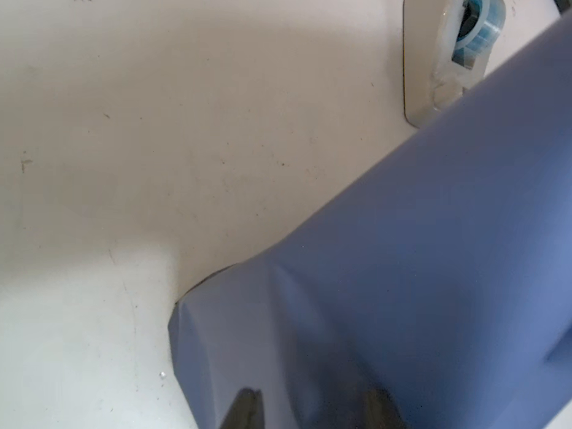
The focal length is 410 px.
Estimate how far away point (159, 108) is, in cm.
22.3
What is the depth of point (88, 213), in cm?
19.7
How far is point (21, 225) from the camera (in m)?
0.183
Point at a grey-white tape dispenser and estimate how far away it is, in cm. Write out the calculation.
Pixel: (448, 47)
Edge pixels: (402, 41), (496, 41)
Size in pixels = 496 - 402 = 94 px
Actual size ~ 6.7 cm
Depth = focal length * actual size / size in pixels = 410 * 6.7 / 94 = 29.2 cm
